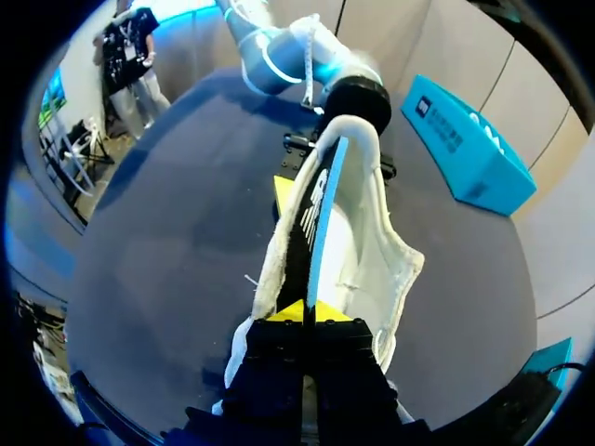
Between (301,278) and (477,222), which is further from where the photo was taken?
(477,222)

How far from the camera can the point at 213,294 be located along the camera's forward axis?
0.16 m

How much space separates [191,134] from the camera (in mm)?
271

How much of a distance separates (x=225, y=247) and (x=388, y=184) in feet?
0.79

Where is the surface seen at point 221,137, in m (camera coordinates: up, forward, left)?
(0.151, 0.274, 0.147)

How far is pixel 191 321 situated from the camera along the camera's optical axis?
143 mm

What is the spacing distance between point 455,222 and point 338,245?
244 millimetres

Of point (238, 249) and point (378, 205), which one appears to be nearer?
point (378, 205)

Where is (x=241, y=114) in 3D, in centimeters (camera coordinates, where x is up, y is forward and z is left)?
(22.1, 31.6, 13.4)

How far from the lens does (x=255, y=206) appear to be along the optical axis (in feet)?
0.72

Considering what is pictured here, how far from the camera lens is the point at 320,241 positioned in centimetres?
10.4

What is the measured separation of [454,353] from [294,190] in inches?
10.67

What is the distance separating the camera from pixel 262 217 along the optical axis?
0.698 feet

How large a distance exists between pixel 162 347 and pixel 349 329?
179 mm

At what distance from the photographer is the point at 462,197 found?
294mm

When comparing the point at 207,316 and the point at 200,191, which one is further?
the point at 200,191

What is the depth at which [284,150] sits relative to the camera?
275mm
